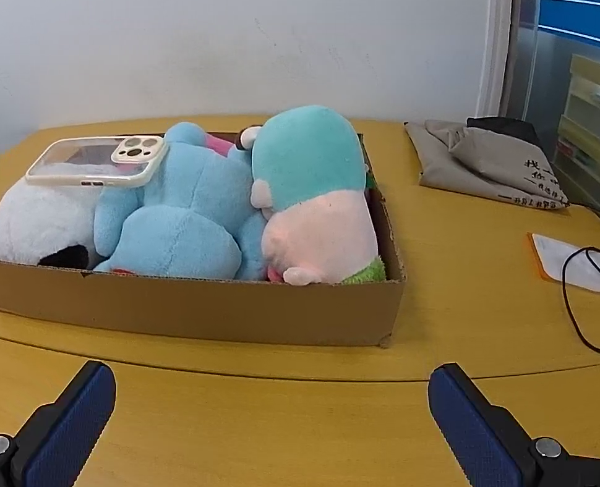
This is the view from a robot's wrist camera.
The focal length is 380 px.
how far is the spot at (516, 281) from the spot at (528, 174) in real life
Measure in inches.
approximately 12.6 in

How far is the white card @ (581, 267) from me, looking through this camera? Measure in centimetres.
approximately 45.0 cm

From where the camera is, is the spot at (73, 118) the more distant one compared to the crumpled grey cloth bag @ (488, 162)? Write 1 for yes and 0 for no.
1

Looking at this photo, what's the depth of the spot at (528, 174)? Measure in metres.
approximately 0.635 m

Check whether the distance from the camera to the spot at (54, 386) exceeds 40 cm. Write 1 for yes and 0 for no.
0

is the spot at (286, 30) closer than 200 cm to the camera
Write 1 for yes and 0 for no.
1

